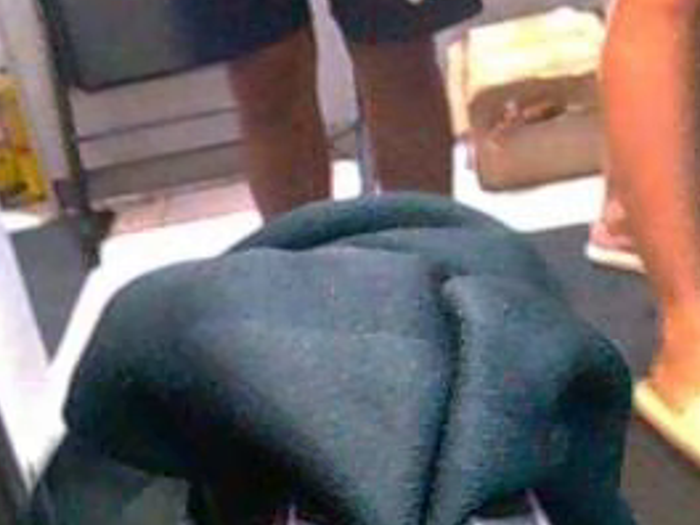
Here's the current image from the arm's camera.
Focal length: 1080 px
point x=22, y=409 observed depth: 111.0 centimetres
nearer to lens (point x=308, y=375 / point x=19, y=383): point x=308, y=375
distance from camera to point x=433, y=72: 127.1 centimetres
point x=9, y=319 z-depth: 111.9 centimetres
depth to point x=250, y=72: 122.2 centimetres
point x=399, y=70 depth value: 124.9 centimetres
